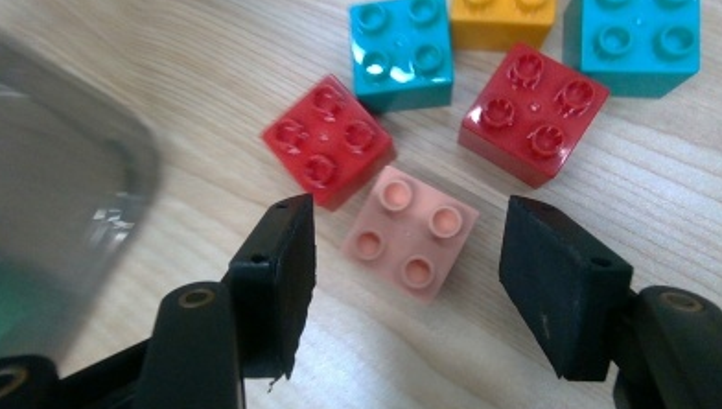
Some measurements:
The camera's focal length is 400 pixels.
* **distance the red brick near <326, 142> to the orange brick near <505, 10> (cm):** 6.9
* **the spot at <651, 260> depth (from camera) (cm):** 12.3
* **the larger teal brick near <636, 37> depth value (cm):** 11.5
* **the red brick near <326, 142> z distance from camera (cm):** 12.7
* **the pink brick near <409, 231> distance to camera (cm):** 11.8
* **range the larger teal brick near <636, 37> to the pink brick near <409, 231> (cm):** 8.8
